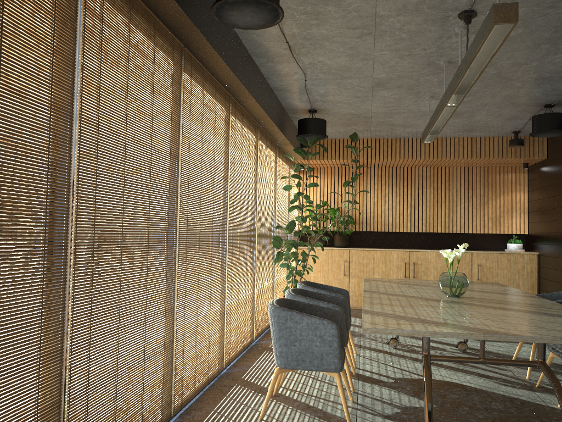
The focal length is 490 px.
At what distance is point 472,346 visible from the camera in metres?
6.88

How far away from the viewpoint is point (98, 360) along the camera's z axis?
282cm

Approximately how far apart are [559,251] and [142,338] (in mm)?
7852

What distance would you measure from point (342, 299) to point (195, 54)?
9.83ft

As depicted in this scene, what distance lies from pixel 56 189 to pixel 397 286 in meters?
4.37

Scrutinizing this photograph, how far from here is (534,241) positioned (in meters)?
9.86

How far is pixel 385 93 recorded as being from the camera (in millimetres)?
6722

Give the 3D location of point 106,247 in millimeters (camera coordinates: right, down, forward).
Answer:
(-1037, 217, 2888)

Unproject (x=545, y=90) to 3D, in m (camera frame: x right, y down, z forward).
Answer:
(3.51, -1.59, 6.46)

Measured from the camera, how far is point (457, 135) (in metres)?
9.42

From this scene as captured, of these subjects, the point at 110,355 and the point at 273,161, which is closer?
the point at 110,355

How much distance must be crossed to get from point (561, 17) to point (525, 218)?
22.3 ft

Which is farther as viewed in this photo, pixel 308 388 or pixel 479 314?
pixel 308 388

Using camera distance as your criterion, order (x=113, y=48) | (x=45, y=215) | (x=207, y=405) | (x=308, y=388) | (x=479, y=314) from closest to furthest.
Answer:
(x=45, y=215)
(x=113, y=48)
(x=479, y=314)
(x=207, y=405)
(x=308, y=388)

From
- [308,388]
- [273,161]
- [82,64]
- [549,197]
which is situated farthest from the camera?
[549,197]

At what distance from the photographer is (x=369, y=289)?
5419mm

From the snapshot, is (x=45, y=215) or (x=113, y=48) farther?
(x=113, y=48)

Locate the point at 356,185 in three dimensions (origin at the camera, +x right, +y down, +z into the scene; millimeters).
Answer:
(1724, -570, 11119)

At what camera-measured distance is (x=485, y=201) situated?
10.4 metres

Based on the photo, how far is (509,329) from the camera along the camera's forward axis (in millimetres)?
3202

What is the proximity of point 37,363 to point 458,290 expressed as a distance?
12.6 ft

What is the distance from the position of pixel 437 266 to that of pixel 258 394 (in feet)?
20.9

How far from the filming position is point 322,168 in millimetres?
11073
